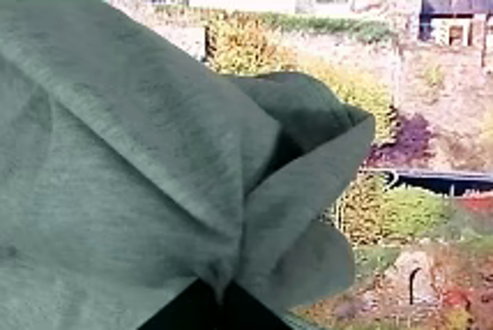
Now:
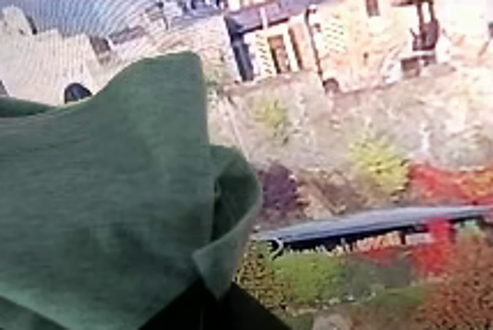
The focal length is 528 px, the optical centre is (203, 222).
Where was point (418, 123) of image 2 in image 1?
out of view
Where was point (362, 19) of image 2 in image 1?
out of view
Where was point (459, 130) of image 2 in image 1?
out of view
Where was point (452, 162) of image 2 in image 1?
out of view
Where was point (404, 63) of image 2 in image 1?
out of view
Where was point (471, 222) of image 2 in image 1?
out of view
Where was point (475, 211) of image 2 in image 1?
out of view
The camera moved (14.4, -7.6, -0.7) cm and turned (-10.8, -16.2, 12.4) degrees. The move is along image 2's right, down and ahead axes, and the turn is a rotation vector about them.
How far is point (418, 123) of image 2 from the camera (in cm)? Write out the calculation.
Same point in image 1: out of view, so can't triangulate
Depth: about 24.6 cm
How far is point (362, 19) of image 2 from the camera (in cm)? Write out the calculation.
Same point in image 1: out of view, so can't triangulate
Depth: about 23.0 cm
